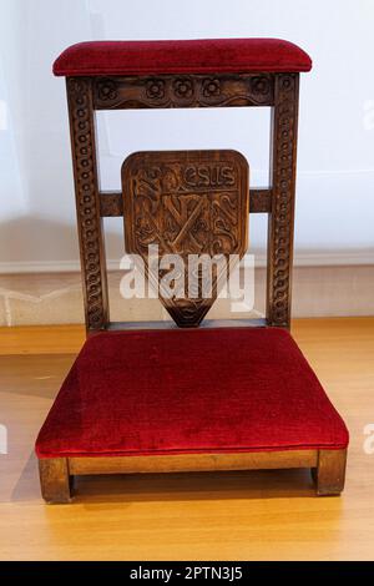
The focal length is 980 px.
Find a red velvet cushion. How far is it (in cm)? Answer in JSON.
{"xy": [191, 395], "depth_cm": 170.6}
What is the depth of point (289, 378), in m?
1.749
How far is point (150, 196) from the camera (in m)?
1.872
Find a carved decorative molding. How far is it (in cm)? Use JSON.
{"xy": [283, 201], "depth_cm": 189.4}
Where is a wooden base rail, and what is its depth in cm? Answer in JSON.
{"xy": [193, 463], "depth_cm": 166.3}
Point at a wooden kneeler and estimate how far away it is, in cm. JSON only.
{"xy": [182, 230], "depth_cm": 189.7}
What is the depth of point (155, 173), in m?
1.858
